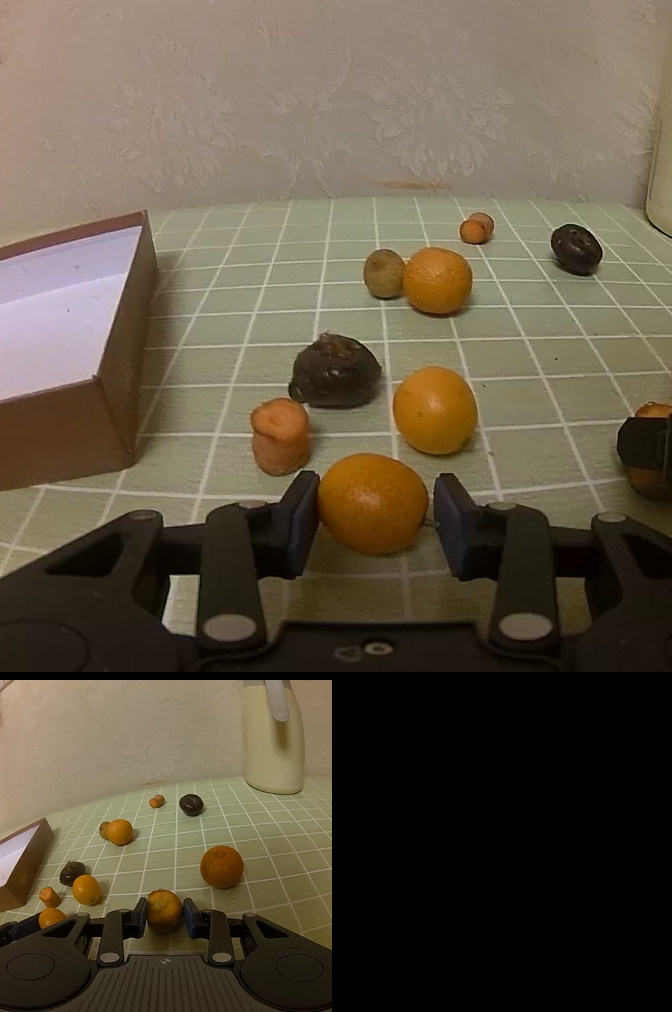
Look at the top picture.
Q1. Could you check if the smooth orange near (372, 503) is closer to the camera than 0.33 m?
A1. Yes.

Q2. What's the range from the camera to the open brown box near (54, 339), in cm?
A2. It's 28 cm away.

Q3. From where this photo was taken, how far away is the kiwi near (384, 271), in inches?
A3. Close to 11 in.

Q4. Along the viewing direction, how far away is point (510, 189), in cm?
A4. Estimated at 48 cm.

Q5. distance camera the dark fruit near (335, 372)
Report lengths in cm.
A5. I'd say 21 cm.

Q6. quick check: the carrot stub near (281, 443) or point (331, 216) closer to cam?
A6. the carrot stub near (281, 443)

